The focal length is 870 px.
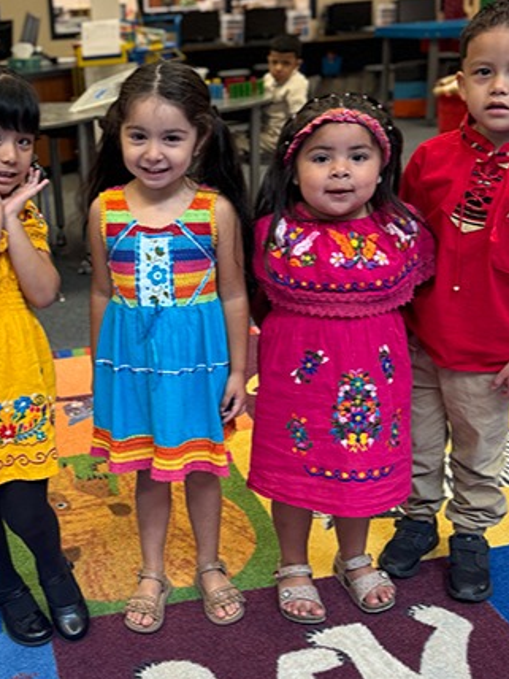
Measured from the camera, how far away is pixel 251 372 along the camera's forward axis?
235 centimetres

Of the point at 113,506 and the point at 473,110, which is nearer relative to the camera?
the point at 473,110

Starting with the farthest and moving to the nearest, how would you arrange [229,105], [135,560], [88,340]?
1. [229,105]
2. [88,340]
3. [135,560]

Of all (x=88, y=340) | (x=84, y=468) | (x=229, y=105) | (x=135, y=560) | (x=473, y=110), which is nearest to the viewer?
(x=473, y=110)

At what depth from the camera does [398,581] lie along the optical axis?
1.53 m

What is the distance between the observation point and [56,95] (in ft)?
16.1

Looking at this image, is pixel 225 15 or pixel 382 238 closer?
pixel 382 238

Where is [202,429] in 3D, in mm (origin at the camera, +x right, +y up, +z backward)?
(-80, -136, -1326)

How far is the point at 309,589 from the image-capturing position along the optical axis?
1456 millimetres

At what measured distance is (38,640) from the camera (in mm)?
1376

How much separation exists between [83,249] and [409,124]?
3631 mm

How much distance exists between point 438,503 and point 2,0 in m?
6.28

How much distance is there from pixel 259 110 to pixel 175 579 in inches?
108

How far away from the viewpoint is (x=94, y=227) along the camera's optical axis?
4.26 ft

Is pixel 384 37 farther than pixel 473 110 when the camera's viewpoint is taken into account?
Yes

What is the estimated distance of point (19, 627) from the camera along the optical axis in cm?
139

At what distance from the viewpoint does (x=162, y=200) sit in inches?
50.1

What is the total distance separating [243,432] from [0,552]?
817 mm

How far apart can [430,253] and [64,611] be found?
808mm

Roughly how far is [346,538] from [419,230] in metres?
0.53

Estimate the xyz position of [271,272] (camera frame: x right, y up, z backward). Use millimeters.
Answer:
(26, 99, -1280)

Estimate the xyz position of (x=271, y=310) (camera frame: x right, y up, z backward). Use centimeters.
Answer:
(3, 5, -134)

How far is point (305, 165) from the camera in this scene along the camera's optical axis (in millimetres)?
1240
